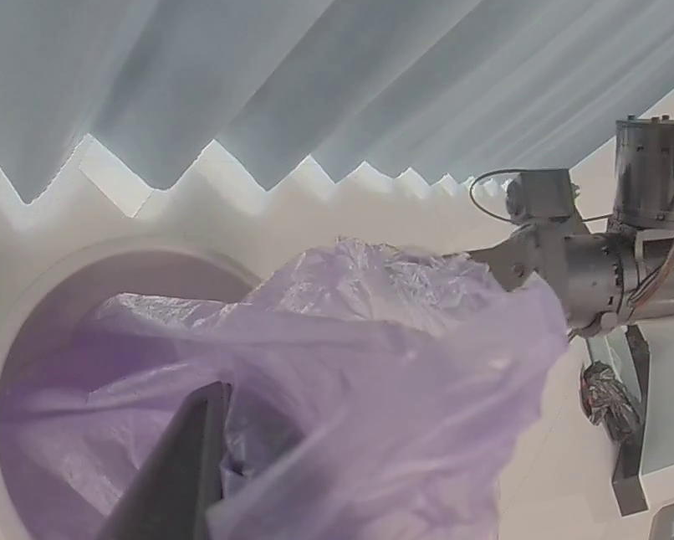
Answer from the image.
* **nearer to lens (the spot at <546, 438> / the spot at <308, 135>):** the spot at <308, 135>
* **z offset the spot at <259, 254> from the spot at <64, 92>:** 38.1 cm
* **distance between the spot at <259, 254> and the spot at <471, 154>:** 71.0 cm
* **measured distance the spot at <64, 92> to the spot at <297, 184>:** 54.7 cm
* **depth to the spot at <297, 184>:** 81.6 cm
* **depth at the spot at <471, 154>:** 112.4 cm
